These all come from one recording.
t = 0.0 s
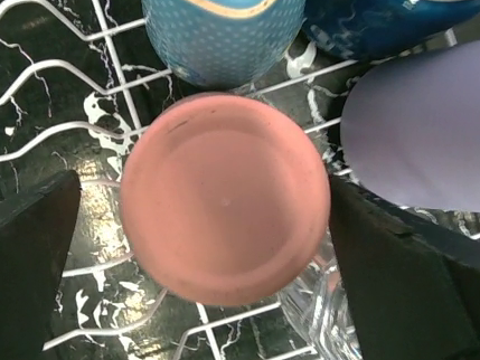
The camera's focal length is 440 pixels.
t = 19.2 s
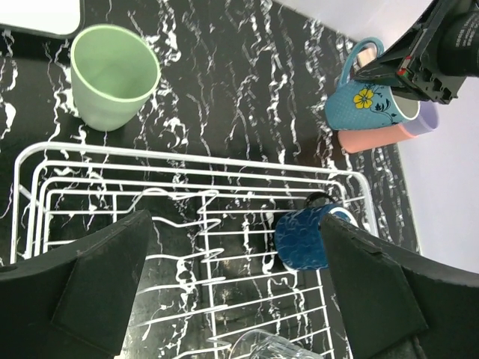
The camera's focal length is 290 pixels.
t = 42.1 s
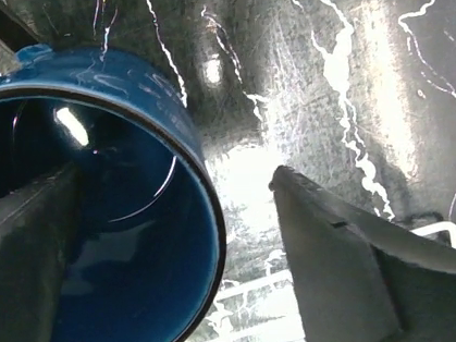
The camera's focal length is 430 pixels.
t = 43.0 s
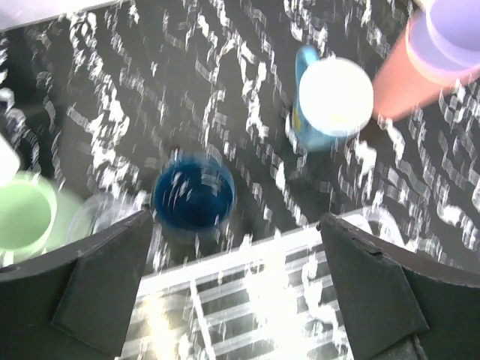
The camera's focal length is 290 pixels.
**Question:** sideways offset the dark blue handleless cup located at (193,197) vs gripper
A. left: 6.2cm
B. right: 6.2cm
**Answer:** A

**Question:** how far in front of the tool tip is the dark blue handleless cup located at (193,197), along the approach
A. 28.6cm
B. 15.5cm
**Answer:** B

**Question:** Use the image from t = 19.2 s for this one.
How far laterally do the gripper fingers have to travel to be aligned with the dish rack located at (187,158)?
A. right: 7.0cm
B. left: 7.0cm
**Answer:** B

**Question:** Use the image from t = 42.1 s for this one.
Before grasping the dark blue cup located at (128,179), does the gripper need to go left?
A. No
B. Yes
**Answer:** B

